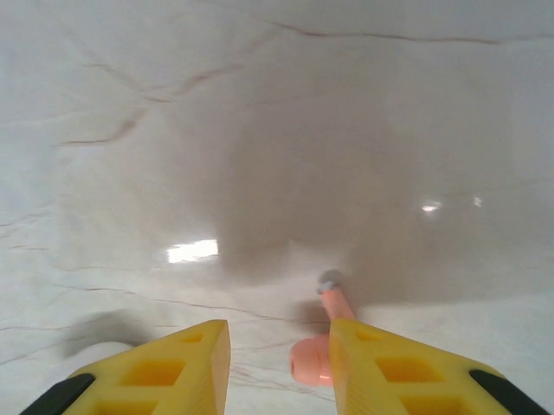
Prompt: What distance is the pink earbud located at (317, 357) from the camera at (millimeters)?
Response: approximately 101mm

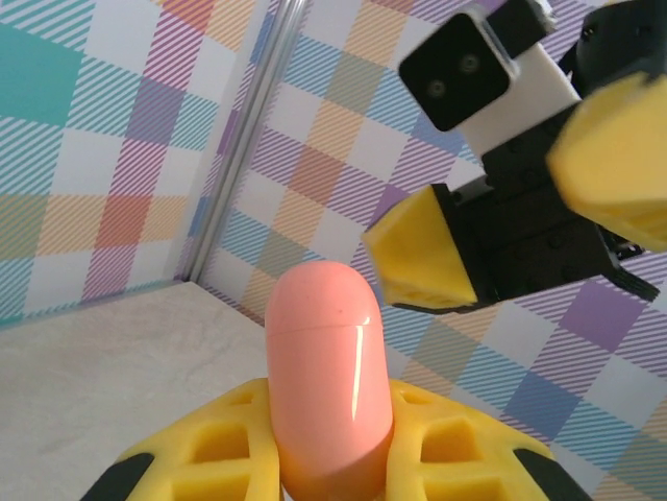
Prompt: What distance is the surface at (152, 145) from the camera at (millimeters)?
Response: approximately 623mm

